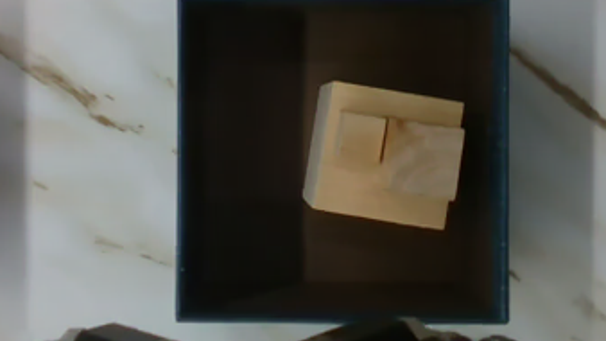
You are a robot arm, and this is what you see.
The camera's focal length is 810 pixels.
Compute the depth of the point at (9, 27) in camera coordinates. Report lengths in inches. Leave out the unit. 16.1
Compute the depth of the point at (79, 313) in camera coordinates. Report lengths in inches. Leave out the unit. 16.7
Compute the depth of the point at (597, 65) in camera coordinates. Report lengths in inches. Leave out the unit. 17.1
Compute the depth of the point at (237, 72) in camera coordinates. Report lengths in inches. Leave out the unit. 16.4
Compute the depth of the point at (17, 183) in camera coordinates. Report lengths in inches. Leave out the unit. 16.4
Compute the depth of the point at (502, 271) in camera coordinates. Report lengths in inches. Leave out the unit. 14.5
